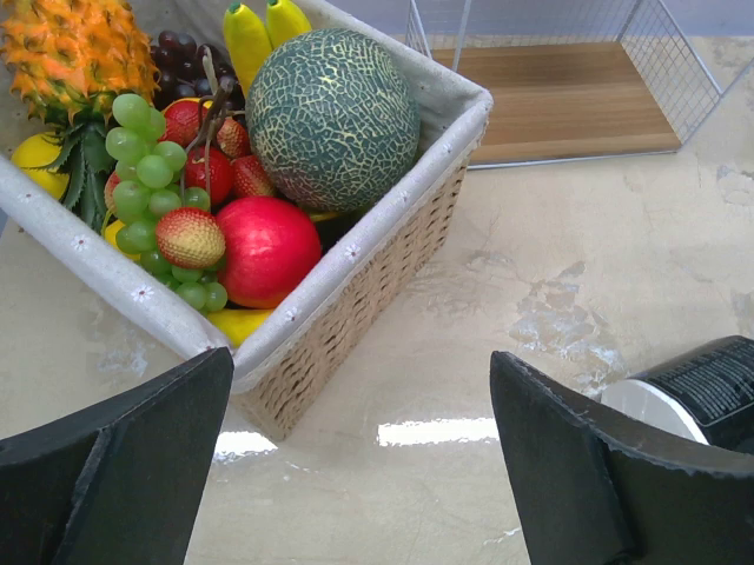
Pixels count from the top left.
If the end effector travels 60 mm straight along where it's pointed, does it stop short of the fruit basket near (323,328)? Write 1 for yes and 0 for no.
1
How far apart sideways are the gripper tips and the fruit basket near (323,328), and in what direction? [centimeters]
3.1 cm to the left
